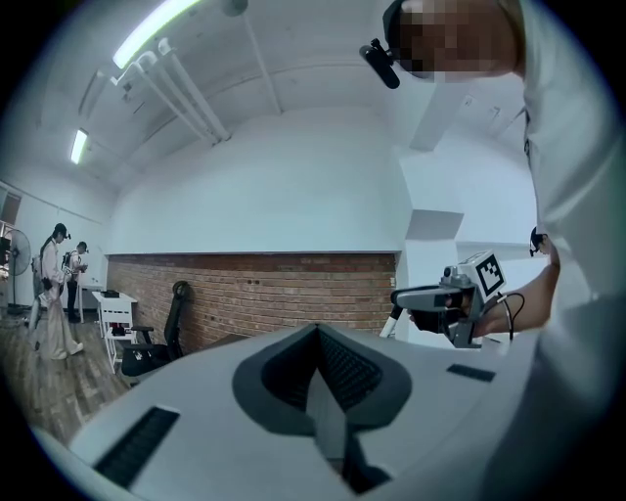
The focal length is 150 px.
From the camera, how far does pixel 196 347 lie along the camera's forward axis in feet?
3.496

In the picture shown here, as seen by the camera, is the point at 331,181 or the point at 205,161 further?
the point at 205,161

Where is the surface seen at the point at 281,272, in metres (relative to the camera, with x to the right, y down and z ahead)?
(-0.251, 0.170, 1.106)

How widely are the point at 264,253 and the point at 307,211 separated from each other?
1.470 ft

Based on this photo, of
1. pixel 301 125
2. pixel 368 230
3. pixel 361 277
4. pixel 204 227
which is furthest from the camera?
pixel 301 125

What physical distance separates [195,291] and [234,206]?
0.903m

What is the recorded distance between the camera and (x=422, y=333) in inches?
27.59

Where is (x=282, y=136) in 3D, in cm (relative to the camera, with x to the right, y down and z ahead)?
(-31.7, -113.6, 124.1)

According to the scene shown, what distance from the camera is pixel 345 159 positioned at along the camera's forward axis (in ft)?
3.547

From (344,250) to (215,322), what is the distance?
125.8 cm

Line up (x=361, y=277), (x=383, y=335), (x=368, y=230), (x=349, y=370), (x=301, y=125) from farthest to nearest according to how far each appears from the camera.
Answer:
(x=301, y=125) → (x=361, y=277) → (x=368, y=230) → (x=383, y=335) → (x=349, y=370)

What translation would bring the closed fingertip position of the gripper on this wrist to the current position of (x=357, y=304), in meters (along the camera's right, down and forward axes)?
(0.300, 0.333, 0.880)

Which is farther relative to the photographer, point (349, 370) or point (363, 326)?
point (363, 326)

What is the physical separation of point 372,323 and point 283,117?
2.188 m

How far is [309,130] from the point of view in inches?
47.72

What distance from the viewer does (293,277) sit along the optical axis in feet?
3.567

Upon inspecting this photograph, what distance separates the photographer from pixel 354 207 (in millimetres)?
986

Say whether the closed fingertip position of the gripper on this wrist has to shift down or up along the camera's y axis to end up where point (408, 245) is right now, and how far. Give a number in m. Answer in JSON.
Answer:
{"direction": "up", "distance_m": 0.086}

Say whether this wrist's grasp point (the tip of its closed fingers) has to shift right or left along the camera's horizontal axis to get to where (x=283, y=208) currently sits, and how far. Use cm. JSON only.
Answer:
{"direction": "left", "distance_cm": 23.6}

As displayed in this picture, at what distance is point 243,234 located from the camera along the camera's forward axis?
41.73 inches

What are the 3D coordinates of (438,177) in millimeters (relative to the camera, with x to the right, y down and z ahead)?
(816, -478, 739)

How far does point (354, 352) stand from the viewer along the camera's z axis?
0.209ft

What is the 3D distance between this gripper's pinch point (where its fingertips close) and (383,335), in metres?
0.219

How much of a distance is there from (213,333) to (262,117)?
7.826ft

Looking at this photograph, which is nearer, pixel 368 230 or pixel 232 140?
pixel 368 230

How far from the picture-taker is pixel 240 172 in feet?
3.956

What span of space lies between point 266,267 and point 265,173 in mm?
800
